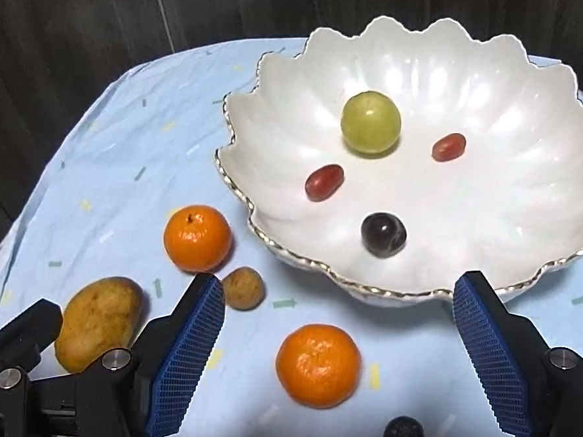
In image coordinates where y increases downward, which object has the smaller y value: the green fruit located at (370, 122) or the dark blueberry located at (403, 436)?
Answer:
The green fruit
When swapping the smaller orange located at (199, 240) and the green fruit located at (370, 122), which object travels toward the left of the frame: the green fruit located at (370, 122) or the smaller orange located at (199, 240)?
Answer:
The green fruit
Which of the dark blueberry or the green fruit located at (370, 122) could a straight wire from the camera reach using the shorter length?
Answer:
The dark blueberry
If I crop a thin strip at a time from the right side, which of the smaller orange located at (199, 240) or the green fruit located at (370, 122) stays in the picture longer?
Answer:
The smaller orange
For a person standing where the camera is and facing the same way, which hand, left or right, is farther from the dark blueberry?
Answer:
Left
